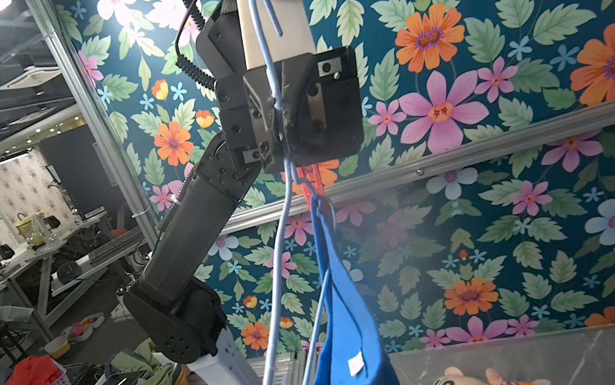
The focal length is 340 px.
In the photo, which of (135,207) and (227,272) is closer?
(135,207)

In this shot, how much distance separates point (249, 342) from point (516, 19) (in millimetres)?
826

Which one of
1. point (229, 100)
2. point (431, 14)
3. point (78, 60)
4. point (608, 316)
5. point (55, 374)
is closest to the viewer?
point (229, 100)

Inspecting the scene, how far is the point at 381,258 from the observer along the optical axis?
775 millimetres

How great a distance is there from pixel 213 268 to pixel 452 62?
62.1 centimetres

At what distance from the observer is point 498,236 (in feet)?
2.42

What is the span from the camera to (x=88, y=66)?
0.67 metres

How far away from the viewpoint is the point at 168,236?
0.37 metres

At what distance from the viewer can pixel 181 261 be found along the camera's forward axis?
381mm

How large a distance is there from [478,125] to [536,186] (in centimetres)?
15.8

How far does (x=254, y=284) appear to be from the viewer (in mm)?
823

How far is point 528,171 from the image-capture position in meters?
0.69

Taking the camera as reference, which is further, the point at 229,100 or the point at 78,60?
the point at 78,60

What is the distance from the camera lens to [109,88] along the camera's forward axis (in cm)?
67.9

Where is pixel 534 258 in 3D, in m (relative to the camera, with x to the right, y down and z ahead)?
(0.438, 0.128, 0.748)

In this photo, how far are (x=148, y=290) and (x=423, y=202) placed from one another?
0.54 metres

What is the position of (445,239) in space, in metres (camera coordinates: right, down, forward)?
(0.274, 0.094, 0.749)

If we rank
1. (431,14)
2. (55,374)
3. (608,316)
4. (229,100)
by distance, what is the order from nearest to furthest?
(229,100) < (431,14) < (608,316) < (55,374)

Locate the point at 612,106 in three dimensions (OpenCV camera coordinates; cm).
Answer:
(46.2, -11.7, 62.7)

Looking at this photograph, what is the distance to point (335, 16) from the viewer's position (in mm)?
621

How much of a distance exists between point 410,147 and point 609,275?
45.3 centimetres

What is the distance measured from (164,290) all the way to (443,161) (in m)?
0.52
